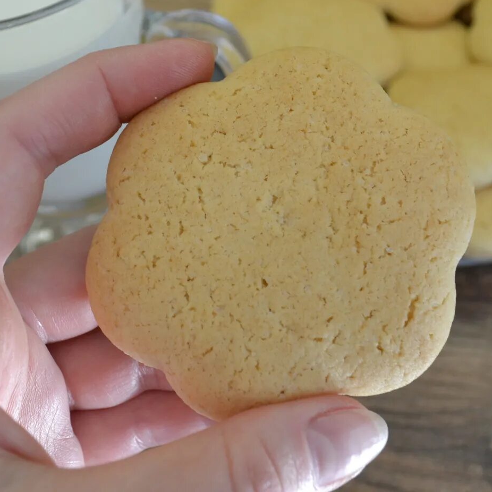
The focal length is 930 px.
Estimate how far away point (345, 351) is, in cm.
20.4
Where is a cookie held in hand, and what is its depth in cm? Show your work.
Location: (280, 235)
Edges: (87, 287), (470, 186)
Size in the image = sqrt((470 - 87)^2 + (287 - 186)^2) = 396 px
True size ≈ 9.0 cm
Distance from the camera = focal length * true size / size in the image = 930 * 9.0 / 396 = 21.1 cm
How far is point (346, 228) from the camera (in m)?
0.209
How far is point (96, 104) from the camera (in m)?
0.227
